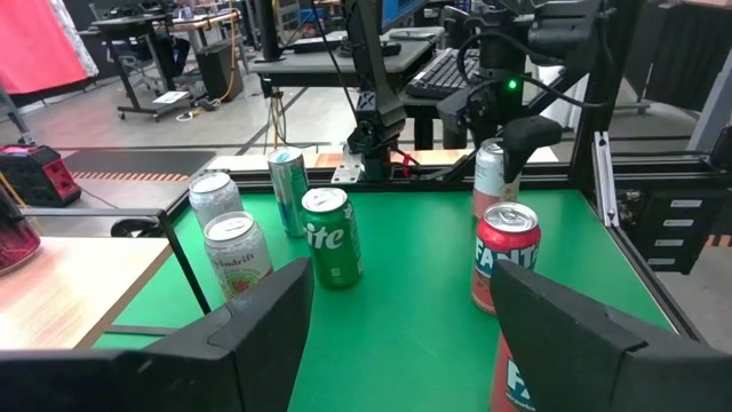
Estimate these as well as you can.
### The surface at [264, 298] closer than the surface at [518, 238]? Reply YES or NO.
YES

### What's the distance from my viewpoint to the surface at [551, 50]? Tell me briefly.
16.2 inches, roughly.

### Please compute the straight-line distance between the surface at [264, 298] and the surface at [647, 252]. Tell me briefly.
That's roughly 32.2 inches.

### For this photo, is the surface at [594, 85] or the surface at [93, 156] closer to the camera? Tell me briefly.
The surface at [594, 85], by the look of it.

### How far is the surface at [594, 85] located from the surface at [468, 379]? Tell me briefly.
It's about 18.4 inches.

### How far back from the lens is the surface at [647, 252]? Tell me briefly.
Looks like 27.0 inches.

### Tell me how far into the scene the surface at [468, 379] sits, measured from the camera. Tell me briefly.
14.6 inches from the camera.

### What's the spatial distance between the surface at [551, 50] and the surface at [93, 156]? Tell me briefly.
Roughly 146.6 inches in a straight line.

